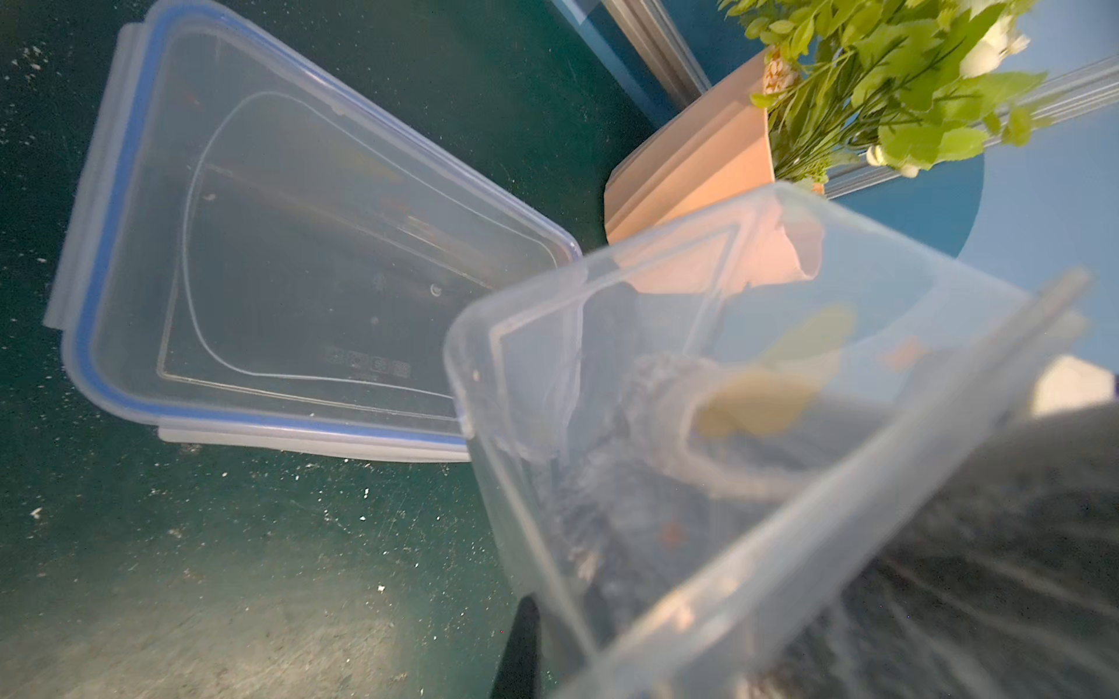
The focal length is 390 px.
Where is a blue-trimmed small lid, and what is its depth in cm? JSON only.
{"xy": [285, 243], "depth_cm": 23.1}
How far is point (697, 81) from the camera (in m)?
0.435
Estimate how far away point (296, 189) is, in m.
0.237
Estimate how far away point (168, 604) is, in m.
0.192
